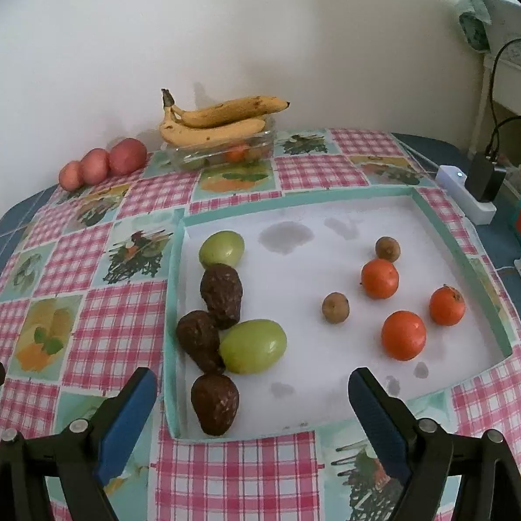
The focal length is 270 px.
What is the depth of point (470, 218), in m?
0.28
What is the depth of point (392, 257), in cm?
23.7
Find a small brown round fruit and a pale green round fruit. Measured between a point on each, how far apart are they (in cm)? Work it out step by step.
Small brown round fruit: pixel (335, 306), depth ≈ 21.0 cm
Pale green round fruit: pixel (255, 344), depth ≈ 18.9 cm
Offset in the image plane ≈ 7.0 cm
Depth offset = 21.0 - 18.9 = 2.1 cm
Straight-line distance = √(offset in the image plane² + depth offset²) = √(7.0² + 2.1²) = 7.3 cm
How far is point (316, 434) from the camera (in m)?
0.18
